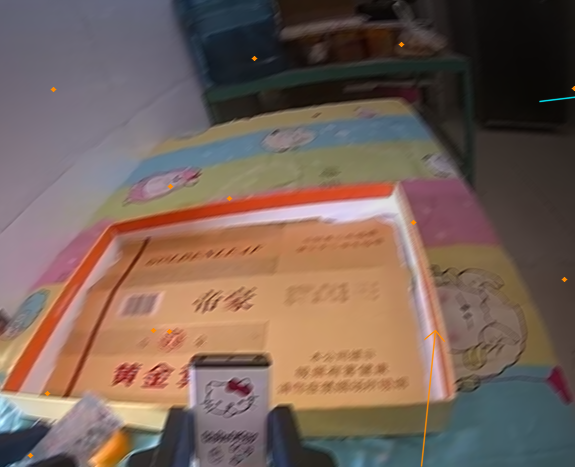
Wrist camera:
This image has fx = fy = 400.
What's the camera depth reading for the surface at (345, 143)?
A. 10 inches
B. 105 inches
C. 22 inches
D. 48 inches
C
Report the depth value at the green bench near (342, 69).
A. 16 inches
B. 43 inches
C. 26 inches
B
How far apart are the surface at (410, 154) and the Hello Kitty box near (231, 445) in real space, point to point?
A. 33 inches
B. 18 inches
B
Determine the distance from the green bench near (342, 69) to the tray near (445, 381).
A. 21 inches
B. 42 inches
B
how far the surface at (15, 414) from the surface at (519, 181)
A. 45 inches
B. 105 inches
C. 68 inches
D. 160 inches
C
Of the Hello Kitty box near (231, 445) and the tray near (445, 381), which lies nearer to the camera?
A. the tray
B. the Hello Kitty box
B
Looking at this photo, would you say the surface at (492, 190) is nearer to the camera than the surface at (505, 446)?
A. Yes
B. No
B
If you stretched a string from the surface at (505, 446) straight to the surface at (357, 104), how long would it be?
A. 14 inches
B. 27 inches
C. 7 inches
B
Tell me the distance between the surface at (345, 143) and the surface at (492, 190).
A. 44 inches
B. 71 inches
A
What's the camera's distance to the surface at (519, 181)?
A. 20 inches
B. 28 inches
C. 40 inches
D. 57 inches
D
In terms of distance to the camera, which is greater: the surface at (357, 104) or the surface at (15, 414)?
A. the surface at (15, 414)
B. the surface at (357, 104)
B
